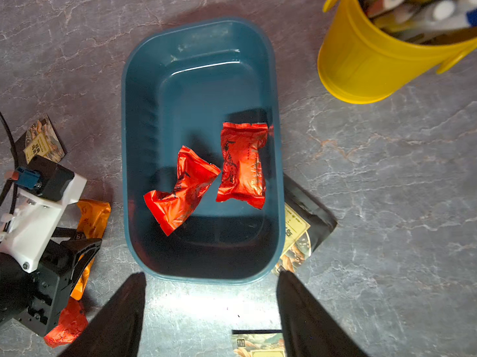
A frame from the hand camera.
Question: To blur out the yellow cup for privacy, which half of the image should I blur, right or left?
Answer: Right.

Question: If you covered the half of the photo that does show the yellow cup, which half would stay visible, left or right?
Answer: Left.

